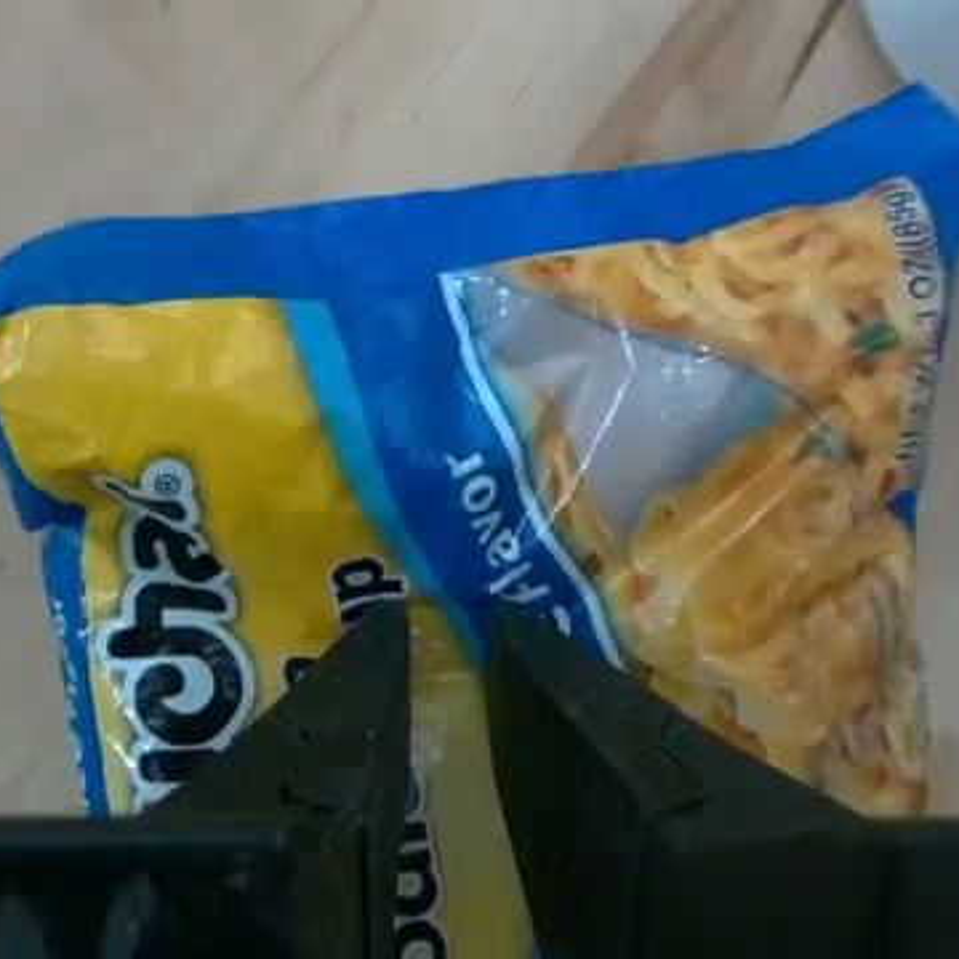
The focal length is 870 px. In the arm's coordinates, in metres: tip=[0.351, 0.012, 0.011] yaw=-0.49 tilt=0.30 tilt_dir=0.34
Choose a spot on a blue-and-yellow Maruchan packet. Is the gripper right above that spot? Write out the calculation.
Blue-and-yellow Maruchan packet: at (683, 536)
Going straight down, the gripper lands at: (449, 638)
Gap right in the image ~ 0.022 m
Gap up in the image ~ 0.015 m
Image right, in the arm's axes = (cos(yaw), sin(yaw)) = (cos(-0.49), sin(-0.49)) = (0.882, -0.471)
Image up, in the arm's axes = (-sin(yaw), cos(yaw)) = (0.471, 0.882)
Move = gap right * image right + gap up * image up = 0.022 * (0.882, -0.471) + 0.015 * (0.471, 0.882) = (0.026, 0.003) m
New position = tip + move = (0.351, 0.012) + (0.026, 0.003) = (0.377, 0.015) m
Distance to move = sqrt(0.026**2 + 0.003**2) = 0.026 m
Lined up (within 0.02 m)? 0.026 >= 0.02, so no
